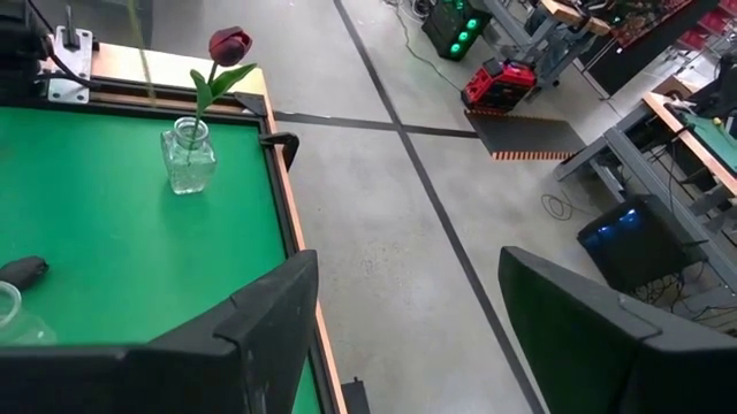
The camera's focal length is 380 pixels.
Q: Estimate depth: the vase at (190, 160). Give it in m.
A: 0.541
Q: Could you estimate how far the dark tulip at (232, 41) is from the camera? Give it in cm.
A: 39.2
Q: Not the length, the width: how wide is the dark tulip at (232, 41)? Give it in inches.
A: 1.7
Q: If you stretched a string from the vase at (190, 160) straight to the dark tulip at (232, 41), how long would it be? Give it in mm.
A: 216
